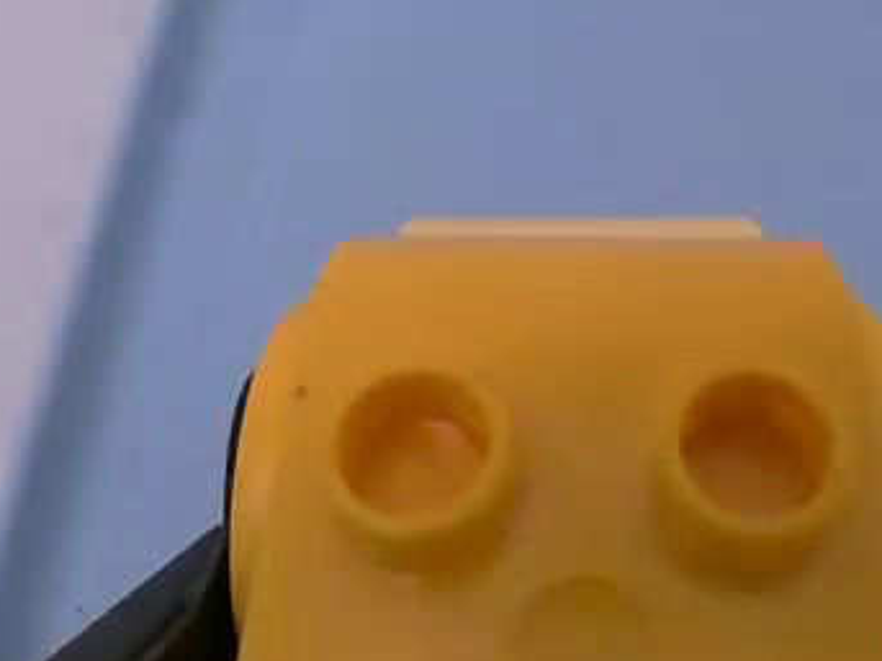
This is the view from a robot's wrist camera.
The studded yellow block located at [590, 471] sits 2.8 centimetres from the gripper's fingertips.
